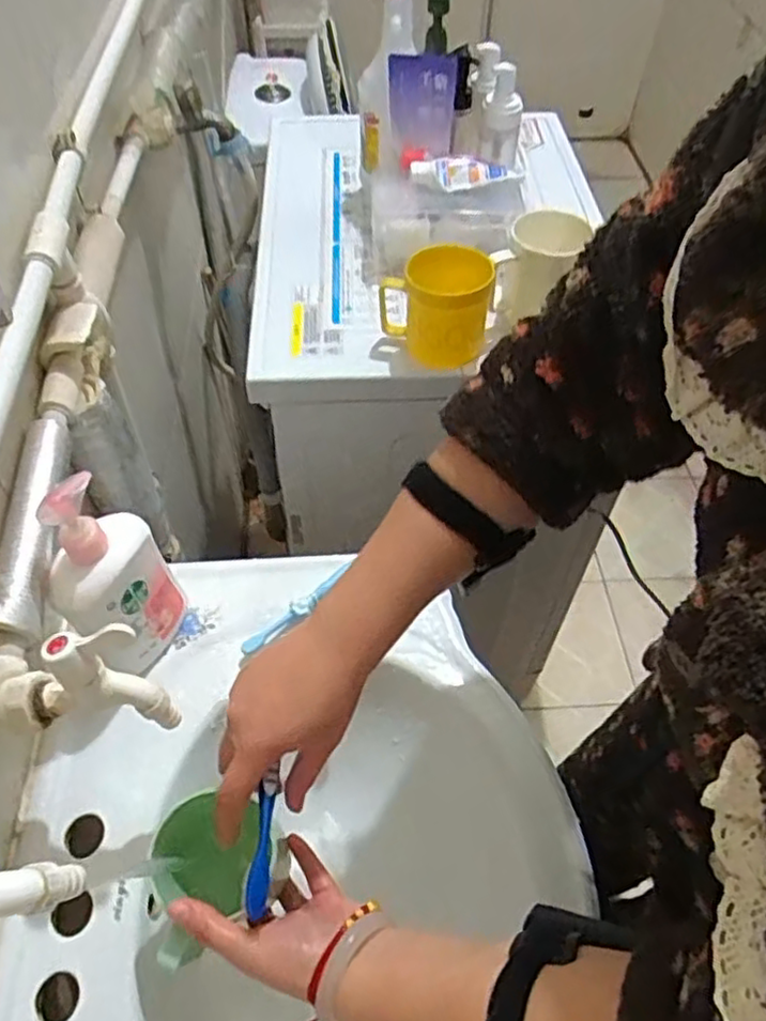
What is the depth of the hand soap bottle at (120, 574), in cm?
56.0
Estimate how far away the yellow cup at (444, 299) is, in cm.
71.2
